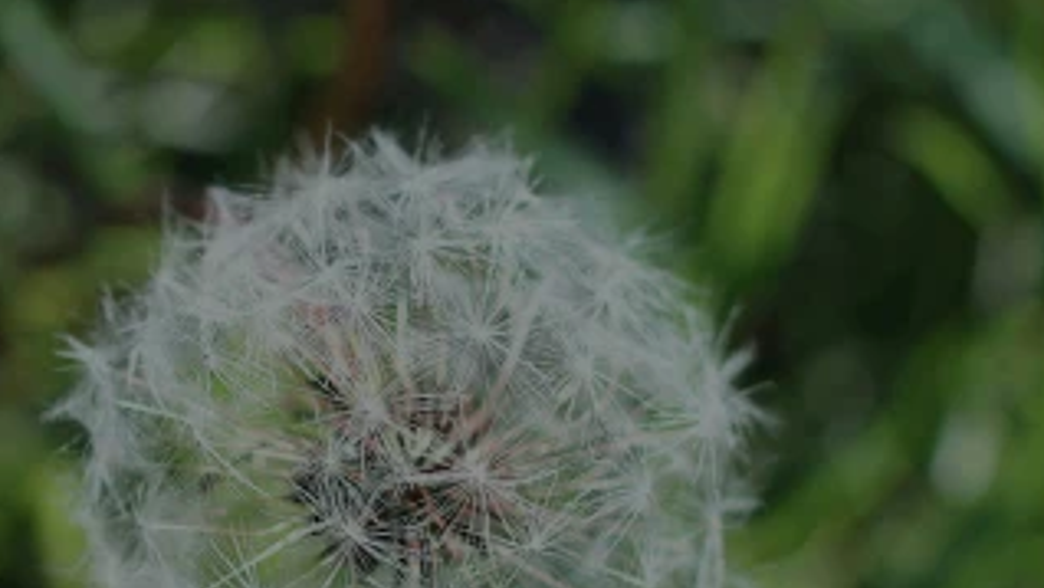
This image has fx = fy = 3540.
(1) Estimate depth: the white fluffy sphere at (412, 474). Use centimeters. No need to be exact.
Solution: Roughly 22 cm from the viewpoint.
